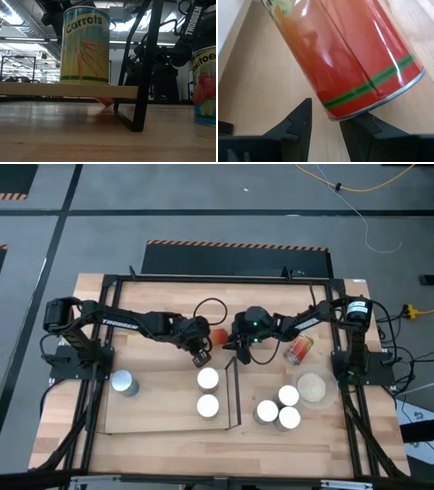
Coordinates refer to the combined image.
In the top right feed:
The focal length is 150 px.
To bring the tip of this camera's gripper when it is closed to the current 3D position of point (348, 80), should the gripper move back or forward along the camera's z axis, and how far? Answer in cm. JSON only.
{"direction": "back", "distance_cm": 3.6}

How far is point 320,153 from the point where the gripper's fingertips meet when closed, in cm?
3.9

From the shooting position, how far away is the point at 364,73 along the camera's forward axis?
7.1 centimetres

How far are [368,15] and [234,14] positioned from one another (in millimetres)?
193

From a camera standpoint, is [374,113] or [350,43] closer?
[350,43]

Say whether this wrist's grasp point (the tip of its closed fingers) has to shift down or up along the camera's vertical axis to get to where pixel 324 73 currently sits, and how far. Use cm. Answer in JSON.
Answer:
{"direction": "up", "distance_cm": 2.2}

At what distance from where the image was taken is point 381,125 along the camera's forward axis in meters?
0.07

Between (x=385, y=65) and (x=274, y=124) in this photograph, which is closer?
(x=385, y=65)

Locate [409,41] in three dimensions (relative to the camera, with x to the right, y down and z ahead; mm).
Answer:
(89, -43, 163)

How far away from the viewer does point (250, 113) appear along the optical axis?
0.14 m

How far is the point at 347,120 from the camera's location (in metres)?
0.09

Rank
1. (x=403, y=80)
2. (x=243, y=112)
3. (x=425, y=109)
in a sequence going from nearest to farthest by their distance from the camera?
(x=403, y=80)
(x=425, y=109)
(x=243, y=112)

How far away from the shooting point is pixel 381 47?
70 mm

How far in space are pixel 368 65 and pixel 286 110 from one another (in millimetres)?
97

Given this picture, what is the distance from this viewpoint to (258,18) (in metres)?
0.26

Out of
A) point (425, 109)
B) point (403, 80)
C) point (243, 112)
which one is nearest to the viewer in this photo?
point (403, 80)

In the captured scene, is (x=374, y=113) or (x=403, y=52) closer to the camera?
(x=403, y=52)

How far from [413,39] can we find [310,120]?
0.15m

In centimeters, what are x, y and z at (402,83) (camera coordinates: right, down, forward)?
(3.5, 0.1, 6.9)

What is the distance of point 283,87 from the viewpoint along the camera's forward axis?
6.14 inches

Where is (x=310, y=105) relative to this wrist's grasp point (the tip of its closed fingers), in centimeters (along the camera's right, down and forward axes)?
(-1.1, -0.3, -2.1)

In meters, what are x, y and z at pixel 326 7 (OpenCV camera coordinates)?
(0.000, -0.036, 0.071)

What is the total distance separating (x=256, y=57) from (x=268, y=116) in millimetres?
99

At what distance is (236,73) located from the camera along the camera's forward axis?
0.597 ft

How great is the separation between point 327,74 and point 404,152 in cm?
4.7

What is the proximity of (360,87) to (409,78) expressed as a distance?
0.86 inches

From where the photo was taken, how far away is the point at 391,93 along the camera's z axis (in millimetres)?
70
